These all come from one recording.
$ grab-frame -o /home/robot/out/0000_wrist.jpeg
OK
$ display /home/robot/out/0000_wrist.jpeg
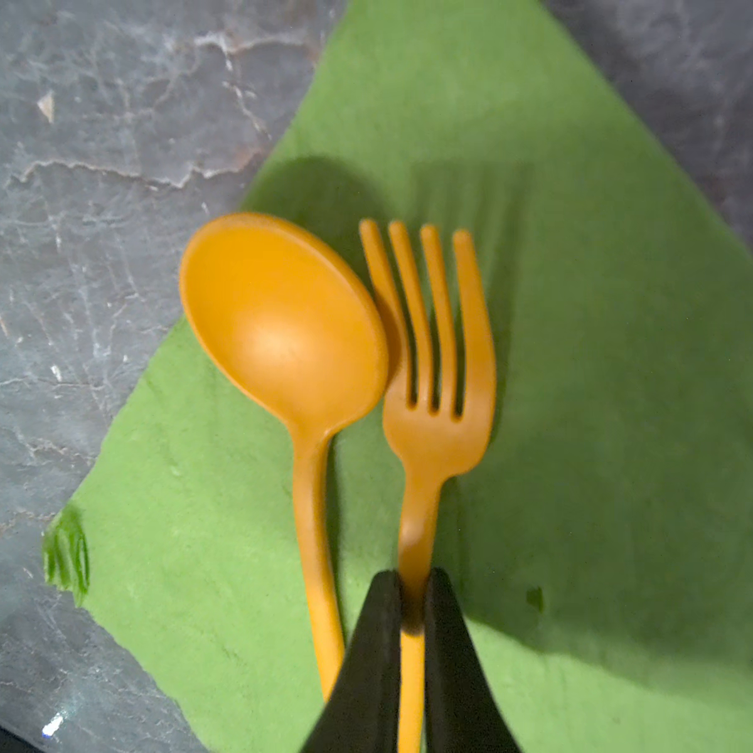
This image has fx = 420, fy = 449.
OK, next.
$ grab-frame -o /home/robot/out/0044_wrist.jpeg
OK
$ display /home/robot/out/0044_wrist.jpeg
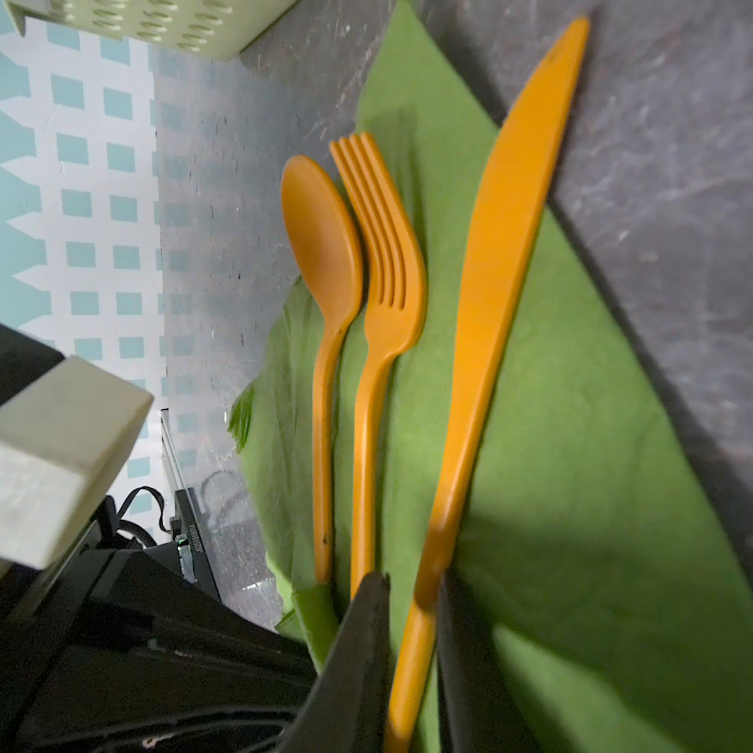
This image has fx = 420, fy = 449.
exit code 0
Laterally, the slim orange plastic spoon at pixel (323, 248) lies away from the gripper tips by 24 millimeters to the left.
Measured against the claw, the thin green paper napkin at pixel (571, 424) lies right.
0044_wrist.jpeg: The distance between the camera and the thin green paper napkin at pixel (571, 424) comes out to 71 millimeters.
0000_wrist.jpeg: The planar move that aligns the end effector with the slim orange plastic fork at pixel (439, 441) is 6 millimeters to the right and 37 millimeters up.
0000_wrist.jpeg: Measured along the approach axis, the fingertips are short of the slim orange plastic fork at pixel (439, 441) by 6 millimeters.
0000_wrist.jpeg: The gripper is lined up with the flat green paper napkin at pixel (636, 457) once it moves 41 millimeters to the right and 39 millimeters up.
